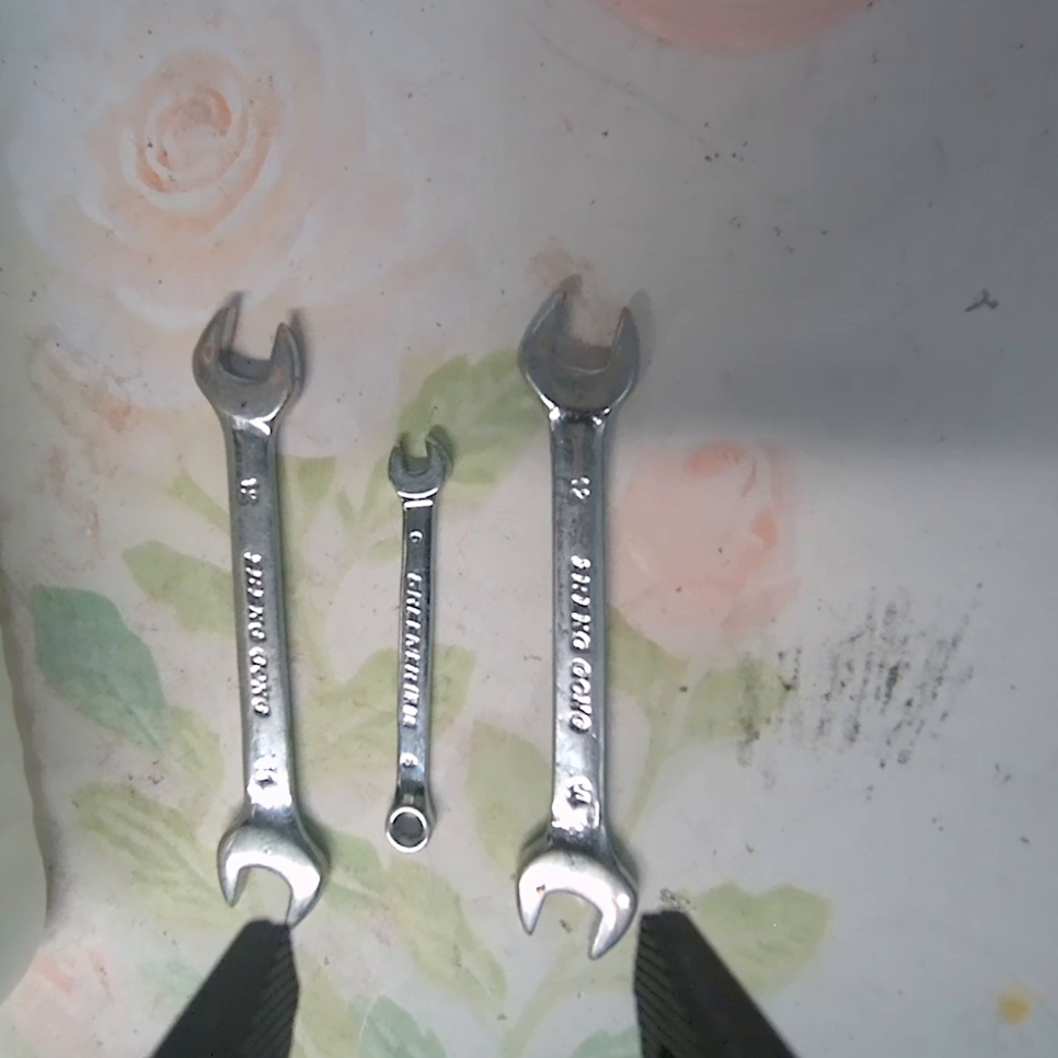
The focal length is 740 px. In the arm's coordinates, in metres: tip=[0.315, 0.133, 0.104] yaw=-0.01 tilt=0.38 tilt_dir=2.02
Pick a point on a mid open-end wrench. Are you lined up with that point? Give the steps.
Mid open-end wrench: pixel (409, 826)
Spot straight below the gripper: (509, 687)
Error right in the image ~ -0.025 m
Error up in the image ~ -0.036 m
Image right, in the arm's axes = (cos(yaw), sin(yaw)) = (cos(-0.01), sin(-0.01)) = (1.000, -0.010)
Image up, in the arm's axes = (-sin(yaw), cos(yaw)) = (0.010, 1.000)
Move = error right * image right + error up * image up = -0.025 * (1.000, -0.010) + (-0.036) * (0.010, 1.000) = (-0.025, -0.036) m
New position = tip + move = (0.315, 0.133) + (-0.025, -0.036) = (0.290, 0.097) m
Length of the move = sqrt((-0.025)**2 + (-0.036)**2) = 0.044 m
Lined up (within 0.02 m)? 0.044 >= 0.02, so no
